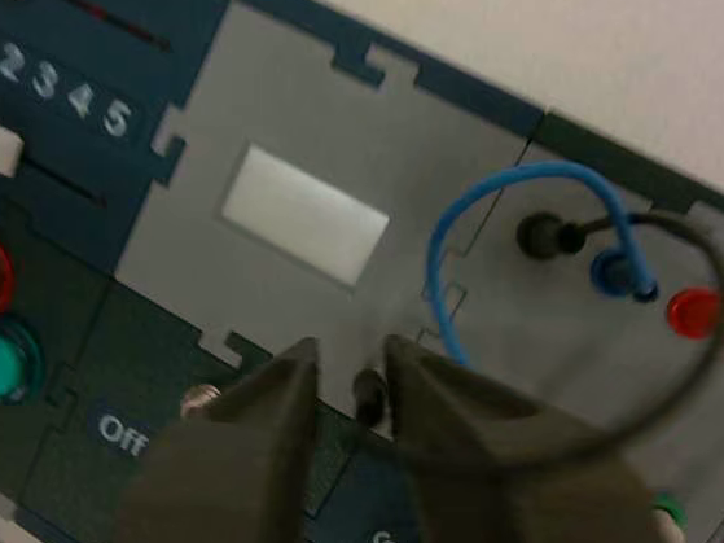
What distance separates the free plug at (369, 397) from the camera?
Around 178 mm
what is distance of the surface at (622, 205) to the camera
Around 159 mm
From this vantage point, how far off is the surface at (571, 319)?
Around 166 mm
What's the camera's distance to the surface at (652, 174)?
Around 158 mm
